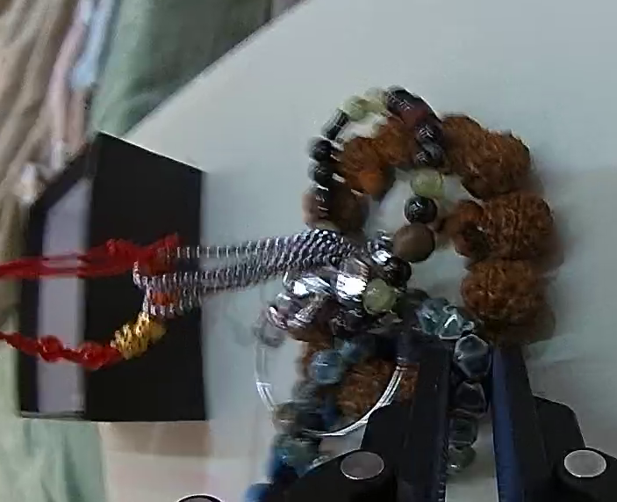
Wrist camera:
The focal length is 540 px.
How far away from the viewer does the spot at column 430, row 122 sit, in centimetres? I'd say 14.3 centimetres.
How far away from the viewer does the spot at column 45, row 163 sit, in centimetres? I'd say 41.4 centimetres.
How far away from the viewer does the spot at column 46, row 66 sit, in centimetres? I'd say 46.8 centimetres.
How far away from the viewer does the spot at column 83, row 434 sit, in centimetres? I'd say 32.8 centimetres.
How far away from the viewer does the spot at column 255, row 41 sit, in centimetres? I'd say 24.8 centimetres.
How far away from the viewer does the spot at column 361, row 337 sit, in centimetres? I'd say 14.5 centimetres.
